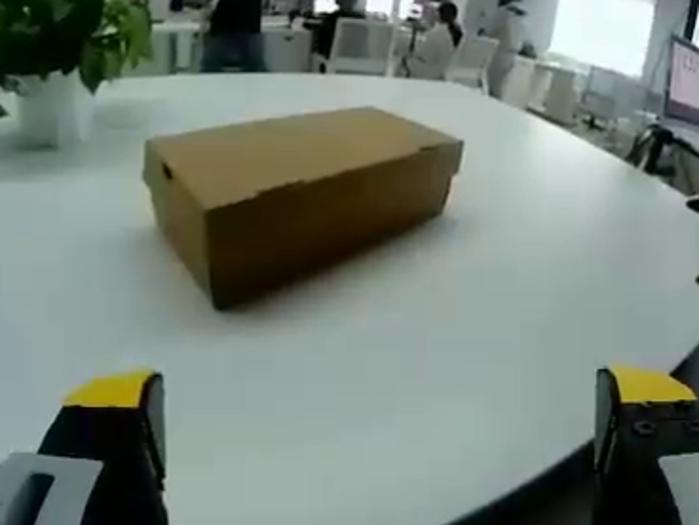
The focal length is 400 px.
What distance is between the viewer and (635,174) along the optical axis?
0.713 m

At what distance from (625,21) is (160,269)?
5669 millimetres

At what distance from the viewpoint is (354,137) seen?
1.271 ft

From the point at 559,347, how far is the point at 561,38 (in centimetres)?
581.9

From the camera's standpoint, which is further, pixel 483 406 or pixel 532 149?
pixel 532 149

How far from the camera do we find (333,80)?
3.529 feet

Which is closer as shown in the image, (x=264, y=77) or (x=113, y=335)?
(x=113, y=335)

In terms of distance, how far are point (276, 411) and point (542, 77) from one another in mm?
5088

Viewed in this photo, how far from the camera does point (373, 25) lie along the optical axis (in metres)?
2.439

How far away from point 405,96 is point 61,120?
83.7cm

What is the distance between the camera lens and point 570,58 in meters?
4.258

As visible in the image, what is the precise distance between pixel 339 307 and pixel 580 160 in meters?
0.678

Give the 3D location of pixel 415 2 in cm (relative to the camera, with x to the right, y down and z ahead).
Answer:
(62.5, -256.1, 334.4)

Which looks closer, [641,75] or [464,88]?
[464,88]

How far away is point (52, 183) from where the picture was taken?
0.428 metres

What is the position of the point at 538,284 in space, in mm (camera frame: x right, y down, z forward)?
(186, 26, 367)

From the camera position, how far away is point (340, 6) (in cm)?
255.5

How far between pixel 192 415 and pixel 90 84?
1.555 feet

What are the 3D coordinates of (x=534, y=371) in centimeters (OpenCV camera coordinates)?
(13.8, 8.8, 27.5)

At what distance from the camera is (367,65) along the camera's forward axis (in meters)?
2.615

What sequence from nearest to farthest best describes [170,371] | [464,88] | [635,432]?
[635,432]
[170,371]
[464,88]

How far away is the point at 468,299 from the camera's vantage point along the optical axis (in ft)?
1.129

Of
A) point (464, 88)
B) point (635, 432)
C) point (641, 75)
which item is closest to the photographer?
point (635, 432)
